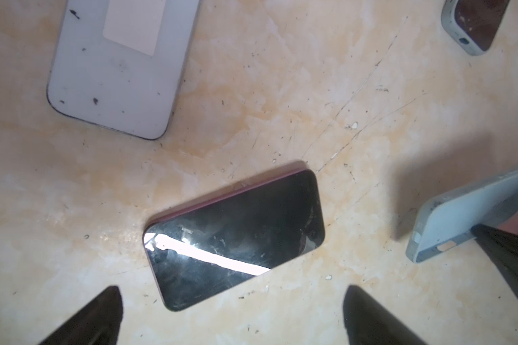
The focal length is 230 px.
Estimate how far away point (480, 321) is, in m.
0.333
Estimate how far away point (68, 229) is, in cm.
15.2
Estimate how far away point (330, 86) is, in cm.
20.0
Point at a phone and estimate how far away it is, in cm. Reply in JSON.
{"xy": [236, 240], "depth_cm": 18.3}
